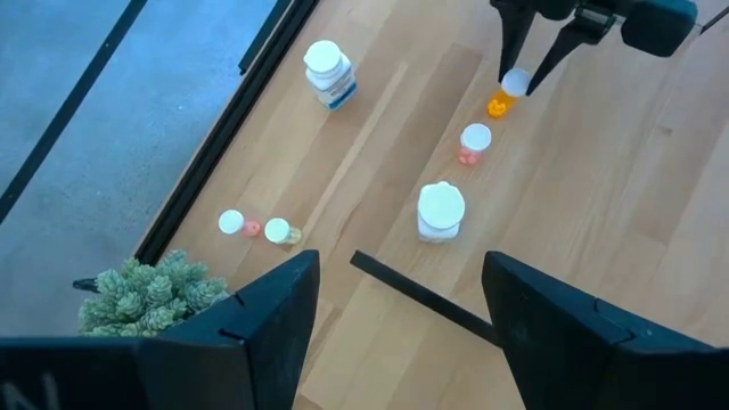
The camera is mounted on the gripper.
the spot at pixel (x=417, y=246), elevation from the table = 0.0 centimetres
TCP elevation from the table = 28.9 centimetres
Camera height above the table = 40.0 centimetres
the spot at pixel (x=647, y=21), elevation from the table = 15.5 centimetres
